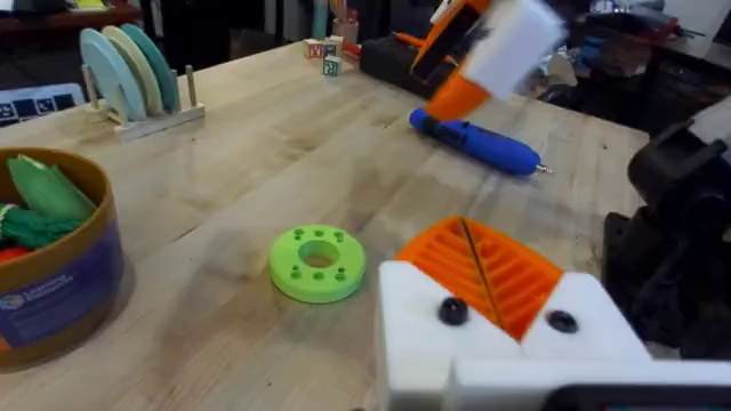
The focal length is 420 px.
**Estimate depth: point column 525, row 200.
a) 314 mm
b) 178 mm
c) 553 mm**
c

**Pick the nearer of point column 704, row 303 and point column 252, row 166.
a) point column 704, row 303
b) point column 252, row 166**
a

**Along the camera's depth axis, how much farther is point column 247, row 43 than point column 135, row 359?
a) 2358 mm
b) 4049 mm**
a

